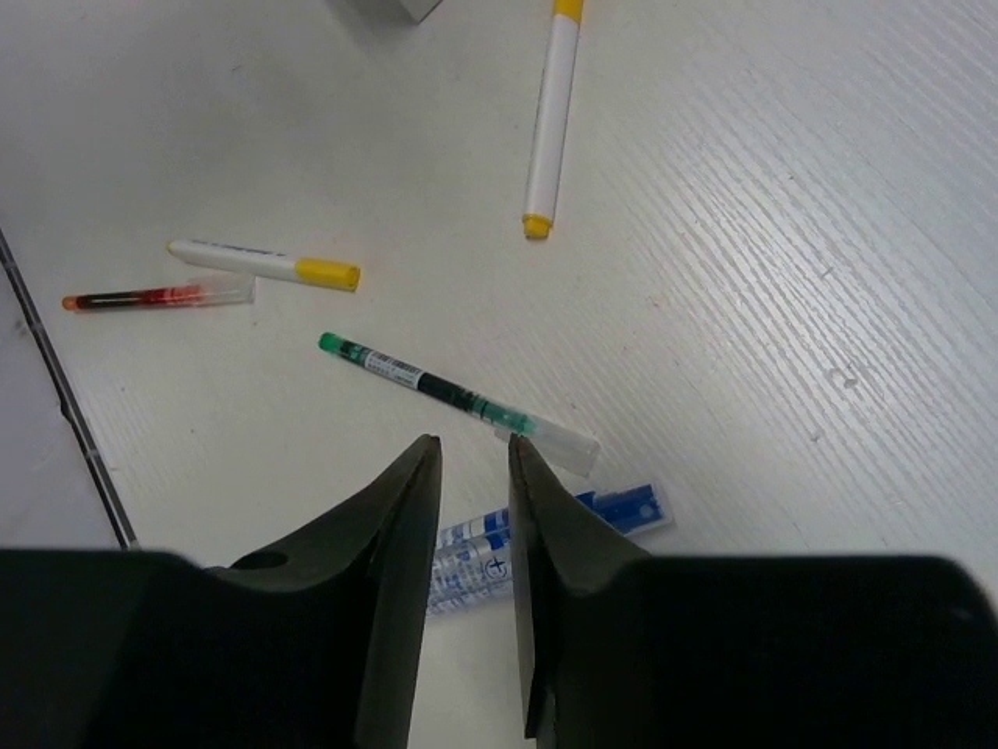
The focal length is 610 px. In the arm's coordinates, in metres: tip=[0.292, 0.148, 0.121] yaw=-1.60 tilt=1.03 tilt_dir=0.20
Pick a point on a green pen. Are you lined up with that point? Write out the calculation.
Green pen: pixel (573, 451)
Where the gripper would land, going straight down: (577, 449)
Error right in the image ≈ -0.002 m
Error up in the image ≈ -0.001 m
Image right, in the arm's axes = (cos(yaw), sin(yaw)) = (cos(-1.60), sin(-1.60)) = (-0.029, -1.000)
Image up, in the arm's axes = (-sin(yaw), cos(yaw)) = (1.000, -0.029)
Move = error right · image right + error up · image up = -0.002 · (-0.029, -1.000) + (-0.001) · (1.000, -0.029) = (-0.001, 0.002) m
Target = tip + move = (0.292, 0.148) + (-0.001, 0.002) = (0.291, 0.150) m
Distance to move = √((-0.001)² + 0.002²) = 0.002 m
Lined up (within 0.02 m)? 0.002 < 0.02, so yes
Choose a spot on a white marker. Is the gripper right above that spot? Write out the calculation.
White marker: pixel (331, 273)
Where the gripper would land, going straight down: (577, 449)
Error right in the image ≈ -0.117 m
Error up in the image ≈ 0.082 m
Image right, in the arm's axes = (cos(yaw), sin(yaw)) = (cos(-1.60), sin(-1.60)) = (-0.029, -1.000)
Image up, in the arm's axes = (-sin(yaw), cos(yaw)) = (1.000, -0.029)
Move = error right · image right + error up · image up = -0.117 · (-0.029, -1.000) + 0.082 · (1.000, -0.029) = (0.085, 0.115) m
Target = tip + move = (0.292, 0.148) + (0.085, 0.115) = (0.377, 0.263) m
Distance to move = √(0.085² + 0.115²) = 0.143 m
Lined up (within 0.02 m)? 0.143 ≥ 0.02, so no
